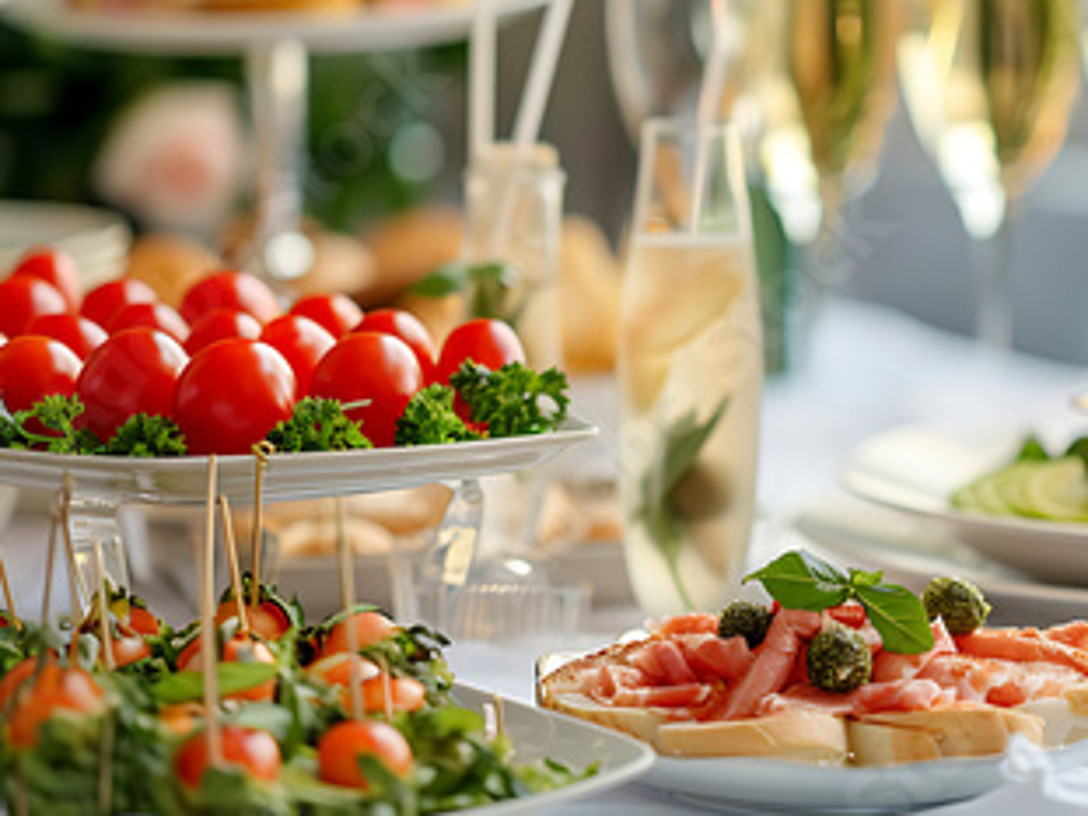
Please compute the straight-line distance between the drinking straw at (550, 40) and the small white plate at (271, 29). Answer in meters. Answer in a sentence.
Measured in 3D, the distance from the drinking straw at (550, 40) to the small white plate at (271, 29) is 0.49 metres.
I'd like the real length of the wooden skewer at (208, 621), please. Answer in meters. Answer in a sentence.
The physical length of the wooden skewer at (208, 621) comes to roughly 0.08 metres.
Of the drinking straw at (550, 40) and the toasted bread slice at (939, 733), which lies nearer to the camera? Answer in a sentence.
Of the drinking straw at (550, 40) and the toasted bread slice at (939, 733), the one in front from the camera's view is the toasted bread slice.
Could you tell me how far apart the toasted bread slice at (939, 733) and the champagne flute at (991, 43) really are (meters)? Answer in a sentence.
The Euclidean distance from the toasted bread slice at (939, 733) to the champagne flute at (991, 43) measures 0.64 metres.
